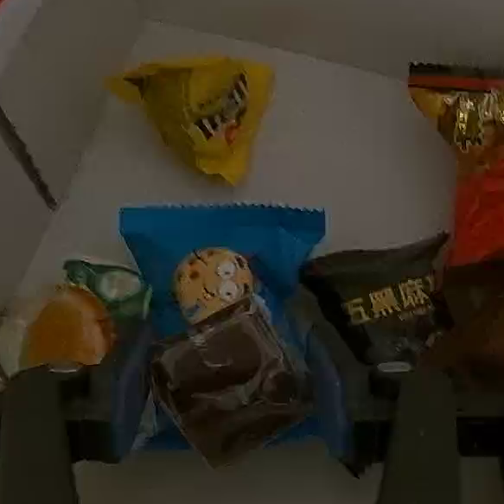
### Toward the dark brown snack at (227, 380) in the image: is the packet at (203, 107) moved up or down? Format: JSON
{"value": "down"}

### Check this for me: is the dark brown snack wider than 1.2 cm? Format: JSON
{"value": true}

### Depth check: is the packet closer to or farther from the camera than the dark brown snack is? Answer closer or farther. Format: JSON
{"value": "farther"}

